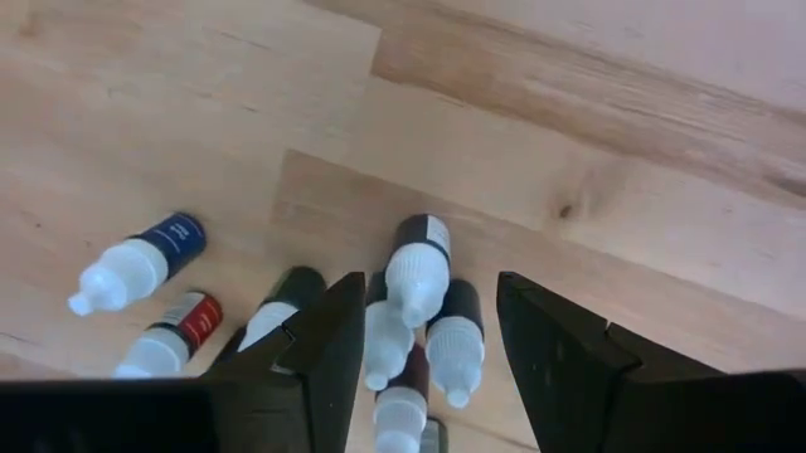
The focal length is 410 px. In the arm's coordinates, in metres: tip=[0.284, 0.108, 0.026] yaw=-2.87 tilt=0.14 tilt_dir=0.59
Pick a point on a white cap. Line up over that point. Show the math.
White cap: at (455, 346)
Going straight down, the gripper lands at: (439, 293)
Gap right in the picture ≈ 0.006 m
Gap up in the picture ≈ -0.017 m
Picture right, in the arm's axes = (cos(yaw), sin(yaw)) = (cos(-2.87), sin(-2.87)) = (-0.963, -0.268)
Picture up, in the arm's axes = (-sin(yaw), cos(yaw)) = (0.268, -0.963)
Move = gap right * picture right + gap up * picture up = 0.006 * (-0.963, -0.268) + (-0.017) * (0.268, -0.963) = (-0.010, 0.015) m
New position = tip + move = (0.284, 0.108) + (-0.010, 0.015) = (0.274, 0.123) m
Length of the move = sqrt((-0.010)^2 + 0.015^2) = 0.018 m
Lined up before moving (within 0.02 m)? 0.018 < 0.02, so yes
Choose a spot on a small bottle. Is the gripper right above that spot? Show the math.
Small bottle: at (139, 263)
Going straight down, the gripper lands at: (439, 293)
Gap right in the picture ≈ -0.088 m
Gap up in the picture ≈ 0.003 m
Picture right, in the arm's axes = (cos(yaw), sin(yaw)) = (cos(-2.87), sin(-2.87)) = (-0.963, -0.268)
Picture up, in the arm's axes = (-sin(yaw), cos(yaw)) = (0.268, -0.963)
Move = gap right * picture right + gap up * picture up = -0.088 * (-0.963, -0.268) + 0.003 * (0.268, -0.963) = (0.086, 0.021) m
New position = tip + move = (0.284, 0.108) + (0.086, 0.021) = (0.370, 0.129) m
Length of the move = sqrt(0.086^2 + 0.021^2) = 0.089 m
Lined up (within 0.02 m)? 0.089 >= 0.02, so no
